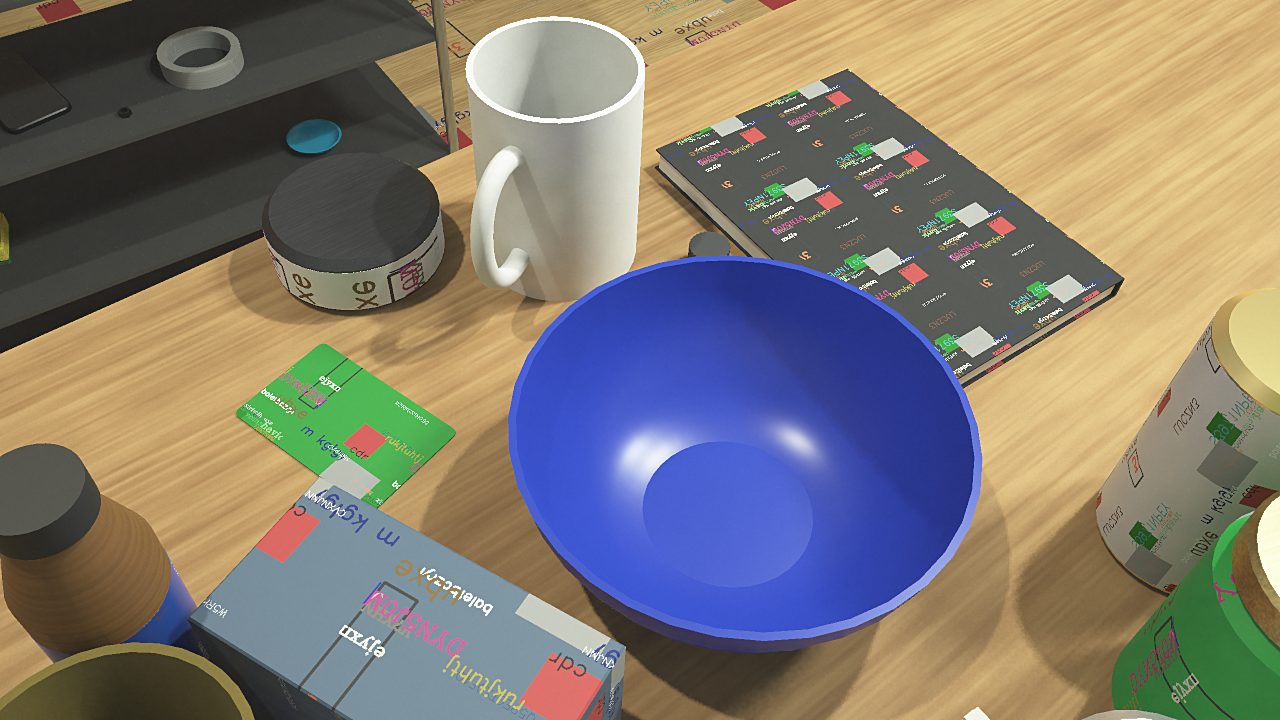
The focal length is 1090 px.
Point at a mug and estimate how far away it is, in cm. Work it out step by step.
Pixel: (555, 162)
Endpoints: (555, 17), (555, 300)
Span in pixels = 300 − 17 = 283 px
Physical span ≈ 13.4 cm
Depth = focal length × physical span ÷ span in pixels = 1090 × 13.4 ÷ 283 = 51.6 cm
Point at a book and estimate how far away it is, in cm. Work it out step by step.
Pixel: (890, 219)
Endpoints: (736, 116), (1036, 343)
Span in pixels = √((1036 − 736)² + (343 − 116)²) = 376 px
Physical span ≈ 20.9 cm
Depth = focal length × physical span ÷ span in pixels = 1090 × 20.9 ÷ 376 = 60.6 cm
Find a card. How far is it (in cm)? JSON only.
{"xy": [346, 425], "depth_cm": 48.9}
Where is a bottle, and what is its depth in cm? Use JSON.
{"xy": [83, 561], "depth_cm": 30.9}
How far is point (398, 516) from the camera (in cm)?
46.0
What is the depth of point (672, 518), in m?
0.461
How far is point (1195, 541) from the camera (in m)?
0.420
